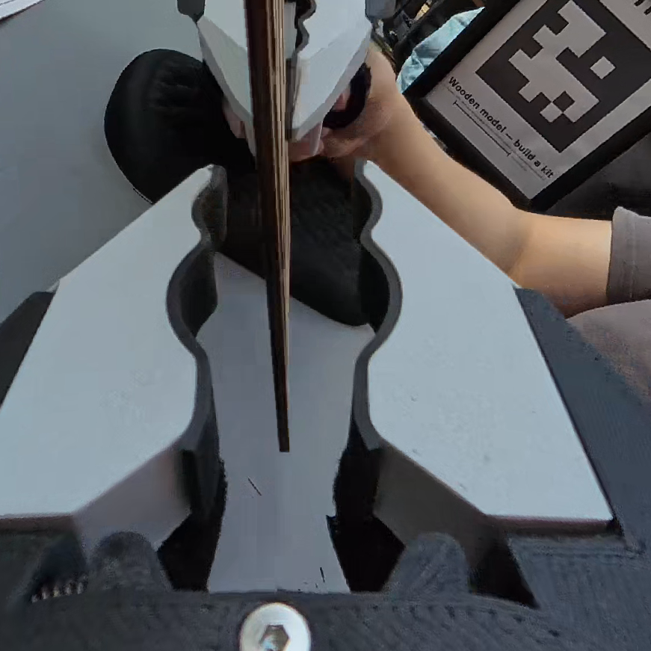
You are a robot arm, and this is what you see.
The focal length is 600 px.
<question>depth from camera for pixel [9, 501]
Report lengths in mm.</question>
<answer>68 mm</answer>
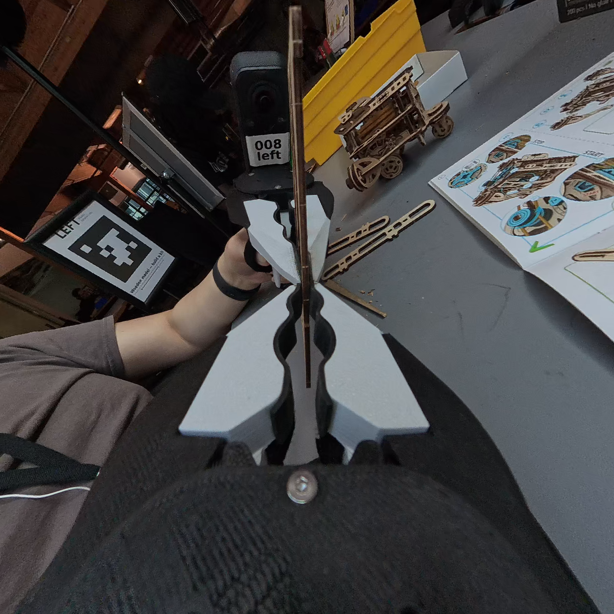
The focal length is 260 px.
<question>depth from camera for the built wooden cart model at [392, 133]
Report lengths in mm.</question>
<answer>299 mm</answer>
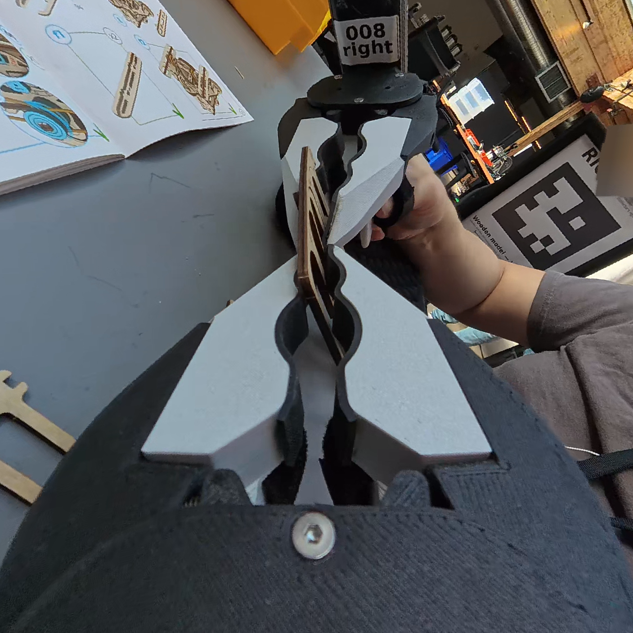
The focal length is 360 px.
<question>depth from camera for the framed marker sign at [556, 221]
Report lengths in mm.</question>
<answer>658 mm</answer>
